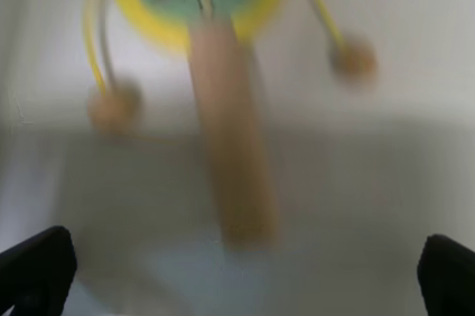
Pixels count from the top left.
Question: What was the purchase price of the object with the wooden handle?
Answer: The photo cannot show that.

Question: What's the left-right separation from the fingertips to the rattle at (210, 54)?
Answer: 0.012 m left.

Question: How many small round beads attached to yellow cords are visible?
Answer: Two small round beads attached to yellow cords are visible.

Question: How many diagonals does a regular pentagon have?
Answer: A regular pentagon has five diagonals.

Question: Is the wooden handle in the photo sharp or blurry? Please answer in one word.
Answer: Blurry

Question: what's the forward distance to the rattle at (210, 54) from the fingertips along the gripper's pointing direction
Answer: 0.035 m.

